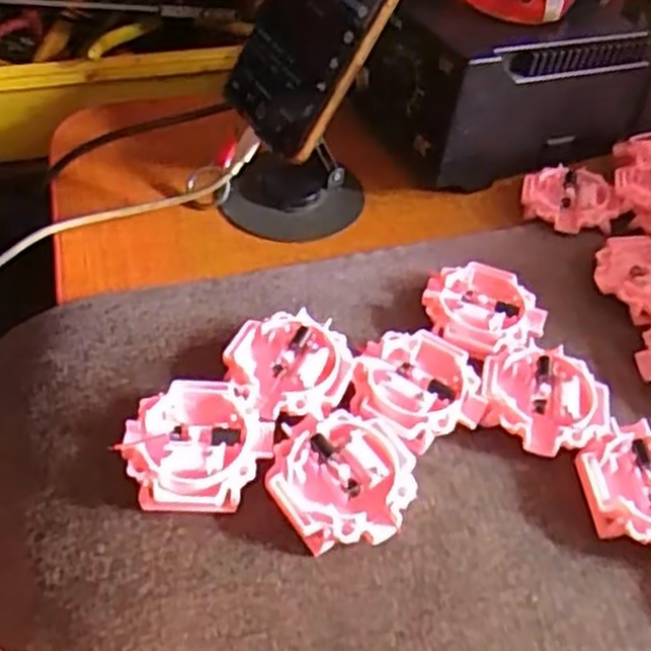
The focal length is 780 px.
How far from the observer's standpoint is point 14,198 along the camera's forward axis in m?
0.548

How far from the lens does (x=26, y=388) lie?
0.339 metres

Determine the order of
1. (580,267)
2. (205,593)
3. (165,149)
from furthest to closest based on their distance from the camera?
(165,149) → (580,267) → (205,593)

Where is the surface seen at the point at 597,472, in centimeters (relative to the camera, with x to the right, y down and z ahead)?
(10.6, 5.6, 31.4)

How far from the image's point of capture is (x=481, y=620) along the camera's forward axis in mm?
285

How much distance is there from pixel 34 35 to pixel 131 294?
25.5cm

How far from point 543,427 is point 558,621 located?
7.3 centimetres

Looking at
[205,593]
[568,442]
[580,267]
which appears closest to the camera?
[205,593]

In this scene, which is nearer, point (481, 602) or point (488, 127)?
point (481, 602)

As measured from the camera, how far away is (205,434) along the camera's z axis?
1.009 feet

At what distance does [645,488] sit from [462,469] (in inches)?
2.74

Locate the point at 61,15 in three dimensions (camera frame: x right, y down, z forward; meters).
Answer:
(-0.187, -0.219, 0.529)

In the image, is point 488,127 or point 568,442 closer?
point 568,442

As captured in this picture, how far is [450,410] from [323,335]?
6.3 centimetres

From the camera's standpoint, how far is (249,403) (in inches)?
12.66

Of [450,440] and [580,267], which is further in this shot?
[580,267]

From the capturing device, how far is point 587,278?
16.10 inches

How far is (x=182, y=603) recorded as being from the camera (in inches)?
11.00

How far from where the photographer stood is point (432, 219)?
1.428 ft

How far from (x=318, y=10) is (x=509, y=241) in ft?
0.531

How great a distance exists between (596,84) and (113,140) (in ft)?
0.927

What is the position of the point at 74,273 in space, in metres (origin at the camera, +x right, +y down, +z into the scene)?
(-0.126, -0.027, 0.392)

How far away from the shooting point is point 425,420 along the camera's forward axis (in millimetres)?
321
